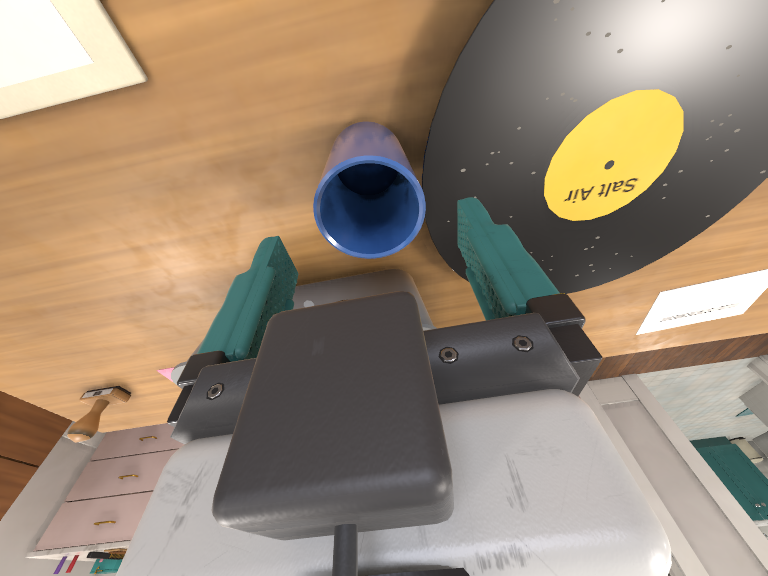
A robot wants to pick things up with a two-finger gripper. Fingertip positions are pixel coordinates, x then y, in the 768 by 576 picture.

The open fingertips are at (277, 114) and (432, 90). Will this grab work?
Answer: No

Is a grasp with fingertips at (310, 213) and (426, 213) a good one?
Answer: Yes

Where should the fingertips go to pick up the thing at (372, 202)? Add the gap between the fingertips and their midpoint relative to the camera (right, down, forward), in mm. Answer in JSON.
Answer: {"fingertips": [[314, 164], [419, 160]], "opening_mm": 90, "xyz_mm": [-14, -107, 240]}

